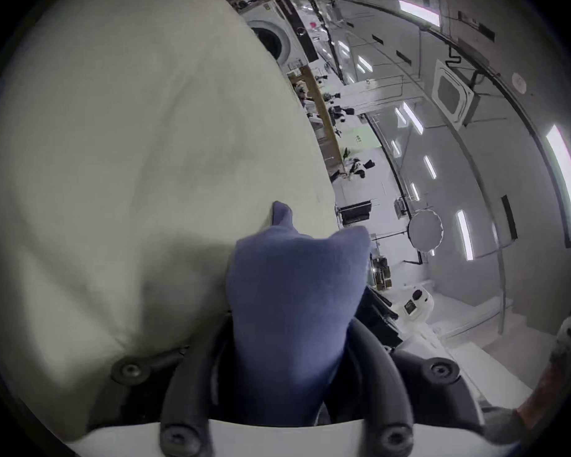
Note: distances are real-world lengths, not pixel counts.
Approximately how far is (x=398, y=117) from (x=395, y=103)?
6.872 ft

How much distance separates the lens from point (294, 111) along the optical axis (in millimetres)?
490

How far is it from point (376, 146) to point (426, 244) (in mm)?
3118

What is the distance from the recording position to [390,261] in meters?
7.629

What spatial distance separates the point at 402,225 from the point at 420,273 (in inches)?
116.40

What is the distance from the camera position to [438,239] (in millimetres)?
2527

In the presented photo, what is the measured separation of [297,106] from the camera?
60.2 cm

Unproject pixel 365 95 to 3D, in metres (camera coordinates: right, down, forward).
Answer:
(2.980, -4.862, 4.859)

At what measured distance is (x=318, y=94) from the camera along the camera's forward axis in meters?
1.170

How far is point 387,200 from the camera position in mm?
7217

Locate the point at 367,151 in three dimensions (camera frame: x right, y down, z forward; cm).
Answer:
(261.3, -245.0, 489.1)

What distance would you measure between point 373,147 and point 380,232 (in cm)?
433.4

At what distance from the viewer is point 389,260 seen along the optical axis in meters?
7.640

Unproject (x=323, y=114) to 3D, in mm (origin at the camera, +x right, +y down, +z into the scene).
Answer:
(357, -1067, 1416)

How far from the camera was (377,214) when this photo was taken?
7.352 metres

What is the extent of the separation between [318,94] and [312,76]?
190mm

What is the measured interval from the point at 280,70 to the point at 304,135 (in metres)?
0.394

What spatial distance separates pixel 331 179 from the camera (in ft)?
14.193
